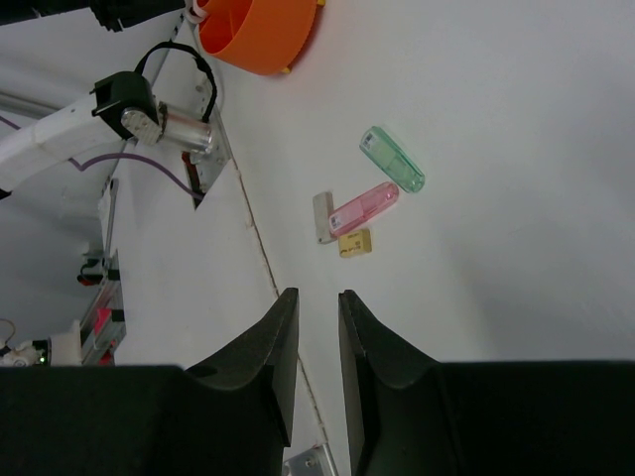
Reading the image line by line, starting at the top like a page of text, which of the yellow eraser at pixel [355, 243] or the mint-green marker at pixel [378, 146] comes later?
A. the yellow eraser B. the mint-green marker
A
Would the yellow eraser at pixel [355, 243] have a smaller row number than the mint-green marker at pixel [378, 146] in an image array where row 0 is the top?
A. no B. yes
A
